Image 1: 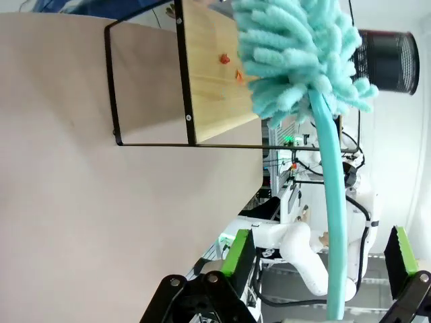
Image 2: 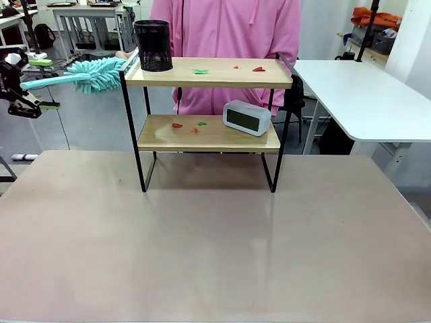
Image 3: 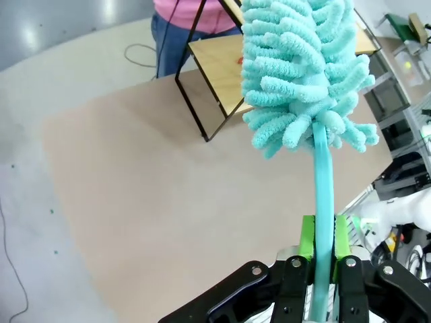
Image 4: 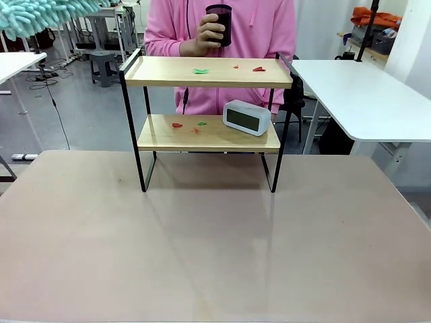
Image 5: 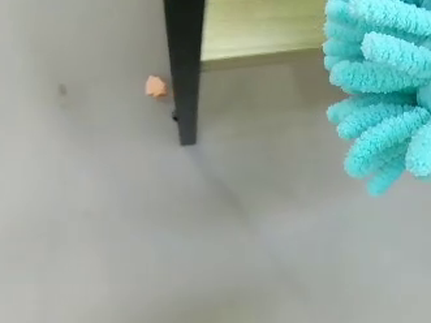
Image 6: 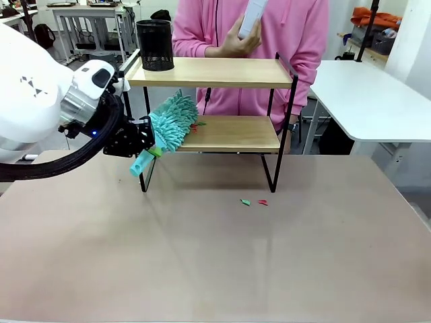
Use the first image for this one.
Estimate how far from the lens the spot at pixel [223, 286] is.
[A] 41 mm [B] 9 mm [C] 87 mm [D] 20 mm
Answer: C
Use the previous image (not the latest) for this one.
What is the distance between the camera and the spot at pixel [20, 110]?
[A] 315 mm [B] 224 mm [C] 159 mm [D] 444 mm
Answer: A
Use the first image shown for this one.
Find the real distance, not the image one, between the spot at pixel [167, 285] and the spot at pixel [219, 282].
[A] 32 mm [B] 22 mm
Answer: B
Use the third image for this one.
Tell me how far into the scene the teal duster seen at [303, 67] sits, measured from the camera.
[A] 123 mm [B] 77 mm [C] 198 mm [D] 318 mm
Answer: A
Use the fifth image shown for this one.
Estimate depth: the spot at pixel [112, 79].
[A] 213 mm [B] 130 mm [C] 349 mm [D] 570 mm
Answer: C
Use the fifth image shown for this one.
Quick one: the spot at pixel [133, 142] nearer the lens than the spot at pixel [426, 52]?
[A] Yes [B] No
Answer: B
